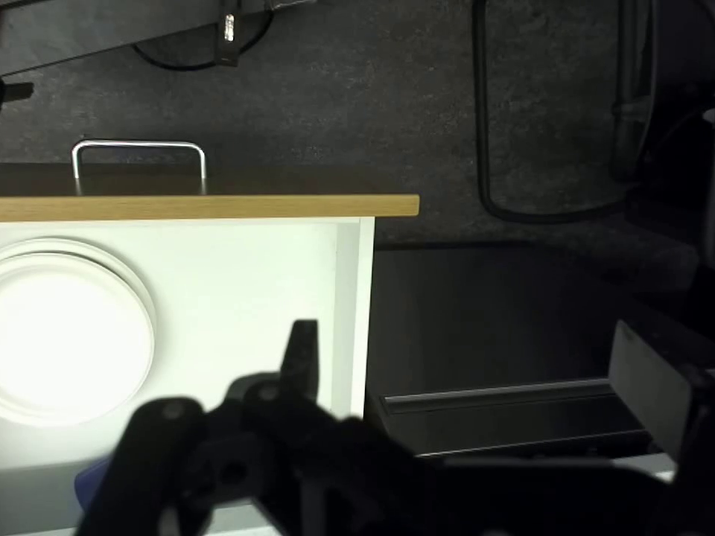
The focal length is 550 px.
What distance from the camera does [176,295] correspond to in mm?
553

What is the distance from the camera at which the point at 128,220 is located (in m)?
0.403

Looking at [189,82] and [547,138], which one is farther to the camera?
[547,138]

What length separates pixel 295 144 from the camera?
1.213 m

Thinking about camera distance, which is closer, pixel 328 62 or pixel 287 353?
pixel 287 353

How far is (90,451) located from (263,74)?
83.8 centimetres

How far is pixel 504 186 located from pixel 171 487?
1.333 meters

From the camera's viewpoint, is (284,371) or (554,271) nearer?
(284,371)

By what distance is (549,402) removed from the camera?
68.8cm

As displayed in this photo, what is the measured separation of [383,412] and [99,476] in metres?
0.306

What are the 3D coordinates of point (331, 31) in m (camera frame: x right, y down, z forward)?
(-0.054, -0.500, 1.156)

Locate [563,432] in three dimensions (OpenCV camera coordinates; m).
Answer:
(0.238, 0.191, 0.632)

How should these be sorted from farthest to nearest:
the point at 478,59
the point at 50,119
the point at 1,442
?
1. the point at 478,59
2. the point at 50,119
3. the point at 1,442

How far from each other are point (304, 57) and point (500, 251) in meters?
0.610

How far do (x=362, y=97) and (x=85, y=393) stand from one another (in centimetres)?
88.6

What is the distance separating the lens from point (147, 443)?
0.098 metres

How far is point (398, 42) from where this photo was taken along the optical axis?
3.905 ft

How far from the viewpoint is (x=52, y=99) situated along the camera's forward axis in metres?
1.093

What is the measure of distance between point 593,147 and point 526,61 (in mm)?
283

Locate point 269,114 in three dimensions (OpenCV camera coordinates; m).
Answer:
(-0.190, -0.333, 1.183)

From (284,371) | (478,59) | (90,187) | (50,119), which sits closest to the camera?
(284,371)

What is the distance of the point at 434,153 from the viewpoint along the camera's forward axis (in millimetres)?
1282

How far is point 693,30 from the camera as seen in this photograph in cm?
106.7
